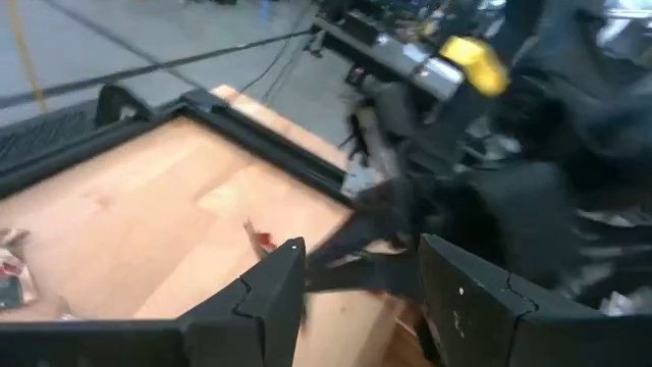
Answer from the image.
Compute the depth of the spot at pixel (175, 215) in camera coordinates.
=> 368 mm
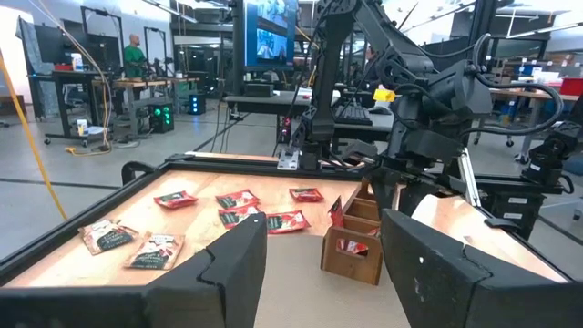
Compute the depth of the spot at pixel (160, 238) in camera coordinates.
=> 447 mm
